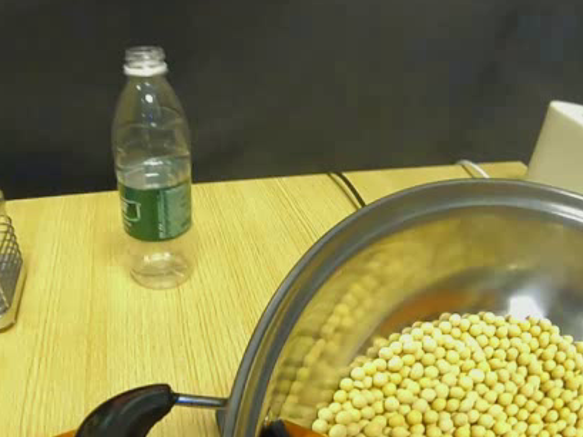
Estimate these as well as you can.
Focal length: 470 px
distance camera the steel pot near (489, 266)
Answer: The camera is 23.6 centimetres from the steel pot near (489, 266).
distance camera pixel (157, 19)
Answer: The camera is 47.2 centimetres from pixel (157, 19).
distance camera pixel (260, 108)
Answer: The camera is 58.7 centimetres from pixel (260, 108).
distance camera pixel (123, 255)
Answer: The camera is 40.5 centimetres from pixel (123, 255).
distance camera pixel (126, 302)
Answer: The camera is 35.1 centimetres from pixel (126, 302).
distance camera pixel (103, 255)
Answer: The camera is 40.1 centimetres from pixel (103, 255).
